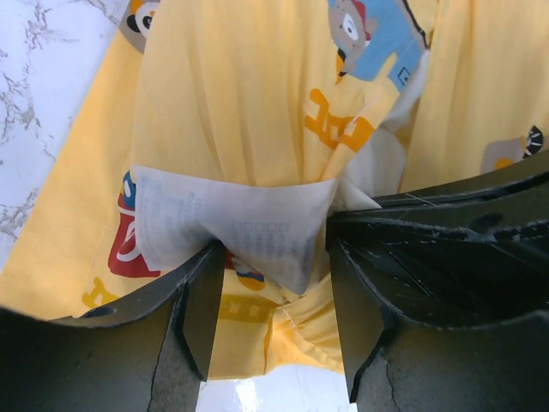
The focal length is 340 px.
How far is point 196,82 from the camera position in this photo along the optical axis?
0.122m

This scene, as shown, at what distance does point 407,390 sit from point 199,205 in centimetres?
8.9

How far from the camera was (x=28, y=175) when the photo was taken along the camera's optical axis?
0.167 meters

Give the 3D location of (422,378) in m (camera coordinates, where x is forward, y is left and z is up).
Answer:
(0.059, -0.025, -0.030)

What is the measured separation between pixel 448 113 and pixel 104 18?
0.627 feet

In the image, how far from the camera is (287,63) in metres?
0.119

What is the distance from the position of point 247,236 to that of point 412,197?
6.5cm

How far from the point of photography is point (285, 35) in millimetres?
118

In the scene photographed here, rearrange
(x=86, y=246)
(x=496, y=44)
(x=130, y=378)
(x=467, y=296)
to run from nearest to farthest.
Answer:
(x=130, y=378) → (x=467, y=296) → (x=496, y=44) → (x=86, y=246)

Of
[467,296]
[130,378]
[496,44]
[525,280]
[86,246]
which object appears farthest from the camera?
[86,246]

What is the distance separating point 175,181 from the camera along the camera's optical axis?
5.03 inches

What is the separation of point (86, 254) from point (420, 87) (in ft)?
0.595

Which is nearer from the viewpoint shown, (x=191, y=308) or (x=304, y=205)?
(x=191, y=308)

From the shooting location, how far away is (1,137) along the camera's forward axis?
16.4cm

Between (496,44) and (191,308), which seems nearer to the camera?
(191,308)

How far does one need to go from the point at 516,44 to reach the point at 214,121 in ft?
0.452

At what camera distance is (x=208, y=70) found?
119 millimetres

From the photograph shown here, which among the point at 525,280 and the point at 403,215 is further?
the point at 403,215

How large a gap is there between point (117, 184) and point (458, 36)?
0.181 m

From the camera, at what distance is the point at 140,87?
0.130m

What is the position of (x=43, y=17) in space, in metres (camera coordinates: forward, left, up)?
(0.175, 0.124, 0.100)

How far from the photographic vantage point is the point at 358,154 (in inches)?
5.43

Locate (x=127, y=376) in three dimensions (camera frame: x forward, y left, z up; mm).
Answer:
(61, 28, -31)
